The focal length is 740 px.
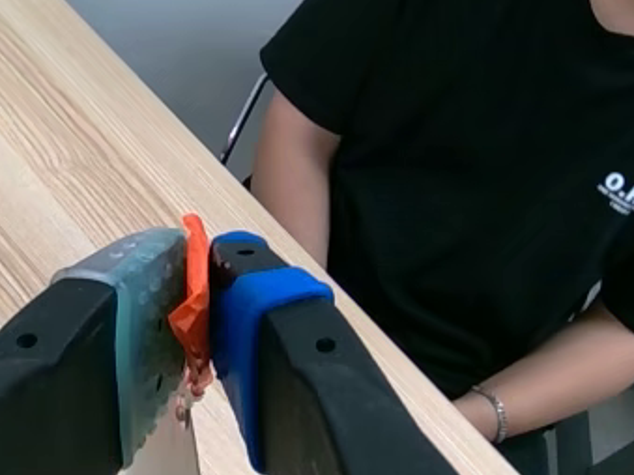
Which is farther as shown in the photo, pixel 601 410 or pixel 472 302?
pixel 601 410

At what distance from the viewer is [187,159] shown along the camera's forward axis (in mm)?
617

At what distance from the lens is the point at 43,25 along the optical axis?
2.134ft

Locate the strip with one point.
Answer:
[161,462]

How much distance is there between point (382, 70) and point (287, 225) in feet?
0.570

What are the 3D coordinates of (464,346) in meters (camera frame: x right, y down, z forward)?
(0.149, 0.111, 0.755)

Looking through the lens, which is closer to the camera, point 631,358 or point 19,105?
point 19,105

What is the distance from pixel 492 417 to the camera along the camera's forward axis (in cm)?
71.0

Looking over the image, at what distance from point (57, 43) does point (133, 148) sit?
0.137 m

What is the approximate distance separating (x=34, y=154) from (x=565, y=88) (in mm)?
439

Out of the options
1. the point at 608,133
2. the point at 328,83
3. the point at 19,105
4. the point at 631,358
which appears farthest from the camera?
the point at 631,358

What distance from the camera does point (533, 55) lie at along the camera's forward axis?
24.81 inches

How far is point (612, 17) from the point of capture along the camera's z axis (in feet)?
1.982

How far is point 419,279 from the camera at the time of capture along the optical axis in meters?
0.724

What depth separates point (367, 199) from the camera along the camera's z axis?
2.370 ft

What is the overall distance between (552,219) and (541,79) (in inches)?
5.03

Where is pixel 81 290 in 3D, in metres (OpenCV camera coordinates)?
(-0.032, 0.007, 0.097)

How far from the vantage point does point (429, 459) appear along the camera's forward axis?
2.78 inches
